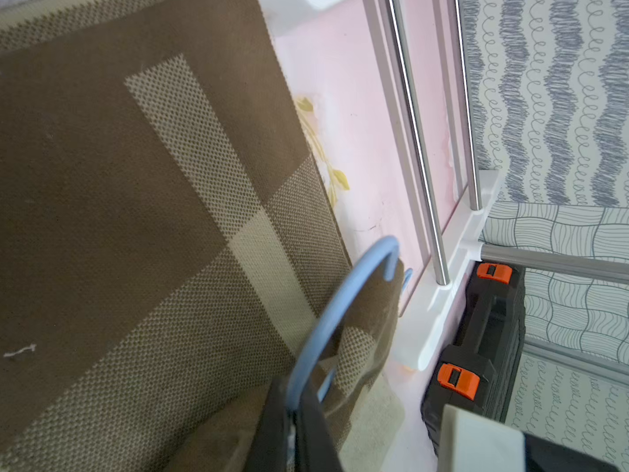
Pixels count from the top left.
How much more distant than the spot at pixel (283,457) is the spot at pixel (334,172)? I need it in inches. I'd say 8.2 inches.
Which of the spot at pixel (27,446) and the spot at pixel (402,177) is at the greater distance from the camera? The spot at pixel (402,177) is further.
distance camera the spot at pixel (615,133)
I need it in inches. It's about 17.8 inches away.
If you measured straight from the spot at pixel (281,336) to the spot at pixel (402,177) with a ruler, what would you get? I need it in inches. Around 9.9 inches.
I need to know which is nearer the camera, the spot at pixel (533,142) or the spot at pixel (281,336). The spot at pixel (281,336) is closer.
